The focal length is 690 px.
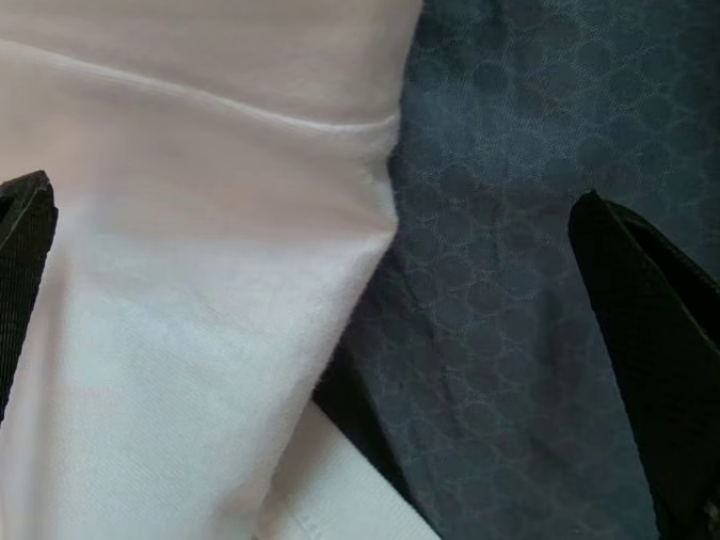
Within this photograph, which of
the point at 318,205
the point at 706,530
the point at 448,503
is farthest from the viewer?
the point at 448,503

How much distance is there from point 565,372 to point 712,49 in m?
0.067

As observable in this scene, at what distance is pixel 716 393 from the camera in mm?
86

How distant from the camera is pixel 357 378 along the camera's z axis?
0.158m

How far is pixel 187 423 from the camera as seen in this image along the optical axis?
0.131m

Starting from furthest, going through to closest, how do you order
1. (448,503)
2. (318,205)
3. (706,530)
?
(448,503)
(318,205)
(706,530)

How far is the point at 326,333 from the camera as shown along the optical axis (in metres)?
0.124

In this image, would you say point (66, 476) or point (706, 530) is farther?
point (66, 476)

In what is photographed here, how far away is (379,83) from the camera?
0.111m

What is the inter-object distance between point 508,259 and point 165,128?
73 millimetres

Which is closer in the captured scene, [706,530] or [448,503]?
[706,530]

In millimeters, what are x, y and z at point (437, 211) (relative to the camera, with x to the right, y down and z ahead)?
(15, -12, 144)

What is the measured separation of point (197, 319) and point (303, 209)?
3.0cm

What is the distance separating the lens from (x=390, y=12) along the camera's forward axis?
106mm

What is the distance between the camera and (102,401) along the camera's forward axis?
134 mm

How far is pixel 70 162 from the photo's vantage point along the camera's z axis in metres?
0.129

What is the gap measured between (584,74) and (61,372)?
0.392 feet

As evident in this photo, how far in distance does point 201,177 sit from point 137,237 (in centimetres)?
1.9

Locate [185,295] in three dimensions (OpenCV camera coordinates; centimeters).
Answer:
(-3.3, 0.5, 12.8)

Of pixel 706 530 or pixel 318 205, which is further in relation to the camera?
pixel 318 205

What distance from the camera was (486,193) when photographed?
0.143 meters

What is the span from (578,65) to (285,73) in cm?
6.1

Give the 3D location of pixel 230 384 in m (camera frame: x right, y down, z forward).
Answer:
(-0.025, 0.022, 0.129)
